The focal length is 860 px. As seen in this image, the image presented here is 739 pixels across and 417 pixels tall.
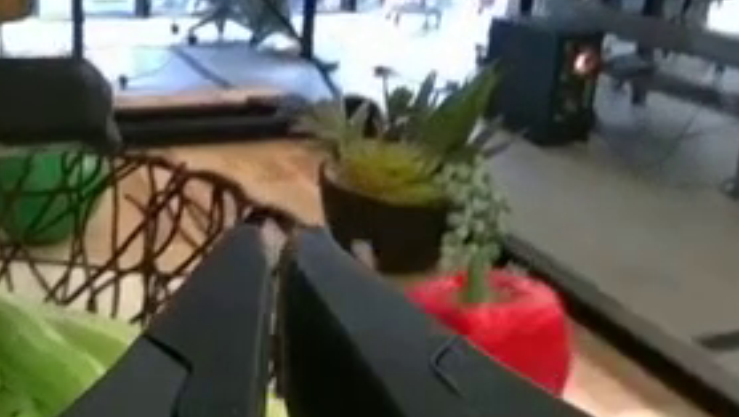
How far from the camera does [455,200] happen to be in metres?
0.575

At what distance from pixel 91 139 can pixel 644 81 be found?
4117 mm

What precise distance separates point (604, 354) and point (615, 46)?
388.6 centimetres

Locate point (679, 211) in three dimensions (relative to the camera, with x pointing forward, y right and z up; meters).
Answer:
(3.260, 1.049, 0.001)

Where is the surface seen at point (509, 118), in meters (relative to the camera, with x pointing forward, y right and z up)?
(3.864, 0.577, 0.393)

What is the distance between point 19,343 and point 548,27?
3.621m

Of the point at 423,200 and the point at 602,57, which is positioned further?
the point at 602,57

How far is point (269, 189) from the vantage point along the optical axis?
699mm

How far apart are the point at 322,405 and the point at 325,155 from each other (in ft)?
1.681

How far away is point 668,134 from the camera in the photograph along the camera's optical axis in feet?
13.506

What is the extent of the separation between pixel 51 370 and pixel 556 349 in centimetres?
24.7

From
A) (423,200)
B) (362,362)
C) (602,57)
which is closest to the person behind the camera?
(362,362)

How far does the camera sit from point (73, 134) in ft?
0.774

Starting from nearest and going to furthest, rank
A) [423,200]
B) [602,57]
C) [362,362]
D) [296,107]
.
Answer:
[362,362] < [423,200] < [296,107] < [602,57]

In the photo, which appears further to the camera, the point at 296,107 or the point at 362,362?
the point at 296,107

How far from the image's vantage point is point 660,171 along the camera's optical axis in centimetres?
363.8

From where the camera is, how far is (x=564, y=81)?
3.716 meters

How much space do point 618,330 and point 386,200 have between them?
15.1 cm

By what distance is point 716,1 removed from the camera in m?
3.847

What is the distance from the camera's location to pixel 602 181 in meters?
3.473

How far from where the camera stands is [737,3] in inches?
150.28

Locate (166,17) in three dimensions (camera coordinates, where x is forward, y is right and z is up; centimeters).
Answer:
(442.4, -107.1, 100.8)

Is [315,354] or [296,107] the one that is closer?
[315,354]
